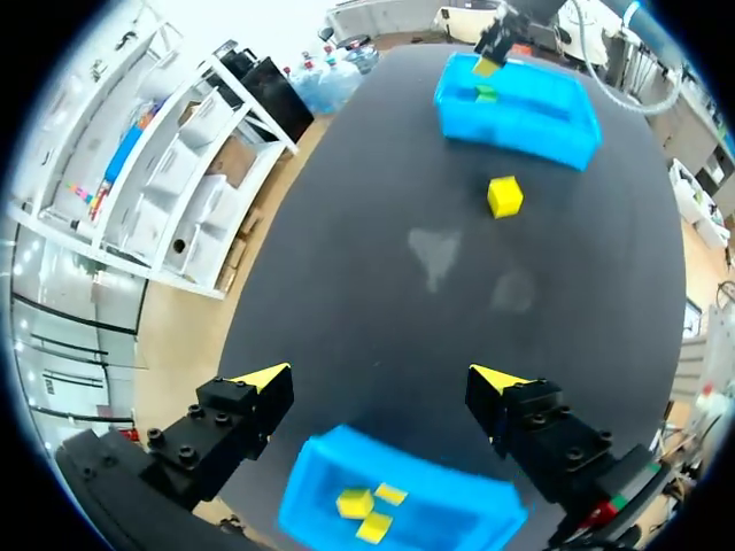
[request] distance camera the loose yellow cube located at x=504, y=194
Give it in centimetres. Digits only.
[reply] 22.6
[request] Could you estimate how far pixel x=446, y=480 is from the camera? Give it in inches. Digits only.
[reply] 6.9
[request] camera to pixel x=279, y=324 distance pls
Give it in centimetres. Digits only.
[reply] 30.2
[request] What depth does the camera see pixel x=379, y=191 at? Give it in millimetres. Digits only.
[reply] 309
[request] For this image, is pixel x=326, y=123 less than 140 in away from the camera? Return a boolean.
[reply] True
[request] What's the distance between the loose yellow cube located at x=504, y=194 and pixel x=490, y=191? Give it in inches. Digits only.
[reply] 0.7
